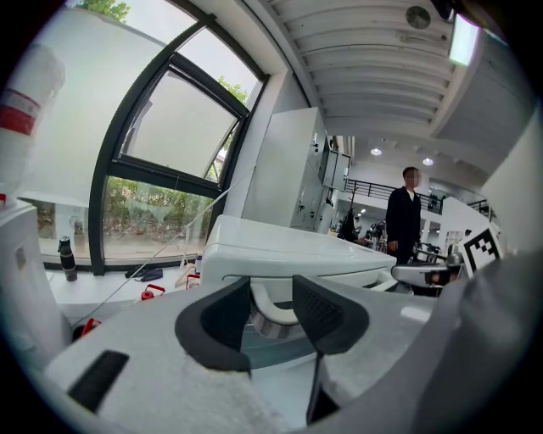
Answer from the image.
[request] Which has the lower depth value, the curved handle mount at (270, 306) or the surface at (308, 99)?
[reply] curved handle mount at (270, 306)
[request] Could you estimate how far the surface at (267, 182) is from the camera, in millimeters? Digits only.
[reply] 896
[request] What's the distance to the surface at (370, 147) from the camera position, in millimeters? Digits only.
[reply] 5039
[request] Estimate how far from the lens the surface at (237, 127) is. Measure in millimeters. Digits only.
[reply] 1078
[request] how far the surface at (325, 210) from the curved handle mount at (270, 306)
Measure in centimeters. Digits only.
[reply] 158.5
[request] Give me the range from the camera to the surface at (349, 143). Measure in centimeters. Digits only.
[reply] 496.7
